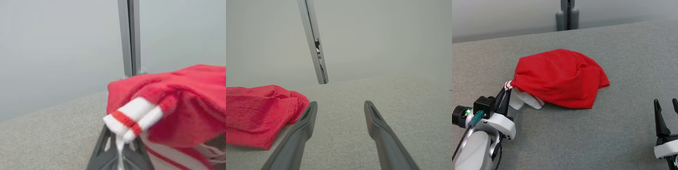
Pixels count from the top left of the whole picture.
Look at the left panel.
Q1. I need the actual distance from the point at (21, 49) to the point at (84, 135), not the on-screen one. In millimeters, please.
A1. 373 millimetres

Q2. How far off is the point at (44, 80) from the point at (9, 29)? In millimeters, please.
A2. 154 millimetres

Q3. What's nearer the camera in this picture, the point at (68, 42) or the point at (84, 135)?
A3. the point at (84, 135)

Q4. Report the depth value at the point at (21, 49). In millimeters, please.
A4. 536 millimetres

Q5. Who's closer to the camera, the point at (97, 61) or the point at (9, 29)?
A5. the point at (9, 29)

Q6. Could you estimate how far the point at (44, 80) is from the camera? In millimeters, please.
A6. 587 millimetres

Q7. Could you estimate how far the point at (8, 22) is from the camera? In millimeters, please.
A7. 503 millimetres

